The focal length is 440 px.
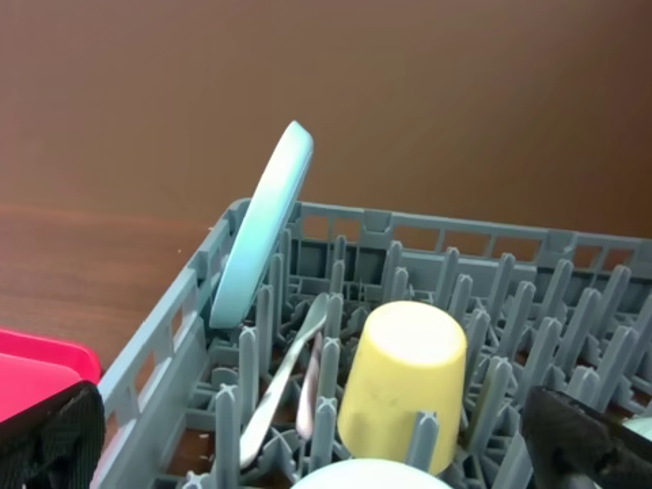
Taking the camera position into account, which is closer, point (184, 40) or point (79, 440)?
point (79, 440)

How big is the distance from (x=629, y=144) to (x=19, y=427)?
0.65 m

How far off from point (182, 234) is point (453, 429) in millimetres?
452

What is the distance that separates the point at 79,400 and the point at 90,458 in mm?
14

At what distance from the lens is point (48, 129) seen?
0.59 m

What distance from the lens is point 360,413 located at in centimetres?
25.5

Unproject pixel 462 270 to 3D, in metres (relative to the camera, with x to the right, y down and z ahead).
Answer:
(0.144, 0.028, 0.471)

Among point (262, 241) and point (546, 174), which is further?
point (546, 174)

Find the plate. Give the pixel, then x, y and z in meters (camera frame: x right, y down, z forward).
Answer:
(265, 224), at (-0.039, -0.013, 0.284)

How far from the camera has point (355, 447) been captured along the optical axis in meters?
0.26

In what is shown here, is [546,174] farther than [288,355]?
Yes

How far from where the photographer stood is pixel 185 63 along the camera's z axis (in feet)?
1.78

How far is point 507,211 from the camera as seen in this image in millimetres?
592

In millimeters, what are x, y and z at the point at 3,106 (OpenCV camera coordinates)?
(-442, -189, 585)

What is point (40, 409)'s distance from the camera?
0.246ft

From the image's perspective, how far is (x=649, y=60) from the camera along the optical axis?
503mm

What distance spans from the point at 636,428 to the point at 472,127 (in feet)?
1.33

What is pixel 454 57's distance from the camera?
1.695 feet
